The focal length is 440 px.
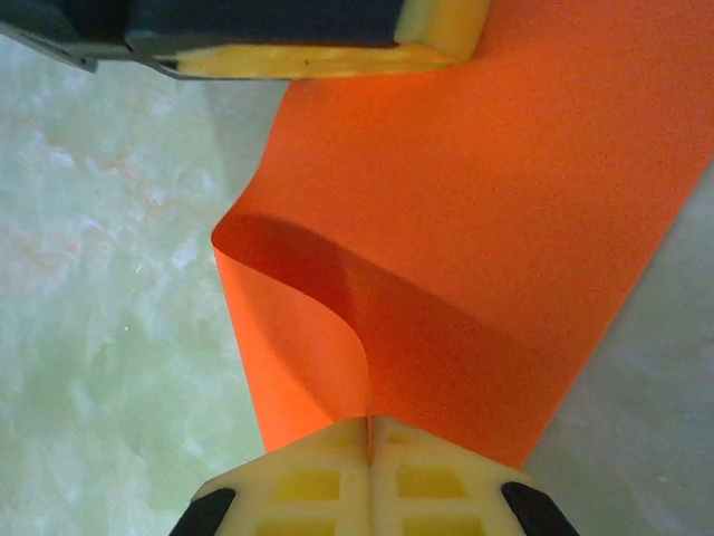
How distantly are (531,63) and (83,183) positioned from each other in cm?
16.6

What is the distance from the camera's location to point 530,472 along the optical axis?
92mm

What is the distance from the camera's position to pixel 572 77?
0.087 metres

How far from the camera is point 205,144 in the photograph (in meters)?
0.139

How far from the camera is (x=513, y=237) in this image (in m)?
0.092

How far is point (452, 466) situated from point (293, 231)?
71 mm

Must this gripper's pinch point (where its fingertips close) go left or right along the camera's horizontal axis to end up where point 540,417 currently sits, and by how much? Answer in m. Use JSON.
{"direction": "right", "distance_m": 0.036}

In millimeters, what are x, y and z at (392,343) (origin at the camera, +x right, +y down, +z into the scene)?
(8, 18, 104)

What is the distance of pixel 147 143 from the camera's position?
0.152 meters

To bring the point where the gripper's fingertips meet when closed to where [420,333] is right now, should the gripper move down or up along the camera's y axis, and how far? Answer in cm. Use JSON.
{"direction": "up", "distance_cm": 2.1}

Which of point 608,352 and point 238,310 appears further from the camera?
point 238,310

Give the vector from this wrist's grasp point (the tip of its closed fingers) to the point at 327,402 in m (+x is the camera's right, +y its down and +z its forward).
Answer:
(-0.010, -0.003, 0.015)

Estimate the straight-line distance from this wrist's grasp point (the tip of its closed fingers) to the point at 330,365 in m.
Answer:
0.022

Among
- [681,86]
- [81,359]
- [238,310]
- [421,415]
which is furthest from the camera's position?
[81,359]

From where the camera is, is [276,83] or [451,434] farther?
[276,83]

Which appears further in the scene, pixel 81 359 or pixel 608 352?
pixel 81 359

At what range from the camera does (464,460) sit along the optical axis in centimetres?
7.1

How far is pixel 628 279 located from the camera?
0.084 metres

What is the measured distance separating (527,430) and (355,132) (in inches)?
3.15

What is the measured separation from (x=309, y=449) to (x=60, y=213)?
0.161 metres

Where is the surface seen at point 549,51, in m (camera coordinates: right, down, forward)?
(0.039, -0.045, 0.089)

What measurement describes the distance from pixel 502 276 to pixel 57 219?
17.8cm

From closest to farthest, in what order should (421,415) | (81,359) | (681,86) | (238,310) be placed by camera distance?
(681,86) < (421,415) < (238,310) < (81,359)

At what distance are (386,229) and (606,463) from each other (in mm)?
67

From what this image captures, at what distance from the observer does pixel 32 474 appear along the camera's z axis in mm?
182

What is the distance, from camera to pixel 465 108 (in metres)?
0.096

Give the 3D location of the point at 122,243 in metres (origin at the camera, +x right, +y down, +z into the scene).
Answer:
(-0.087, -0.009, 0.158)
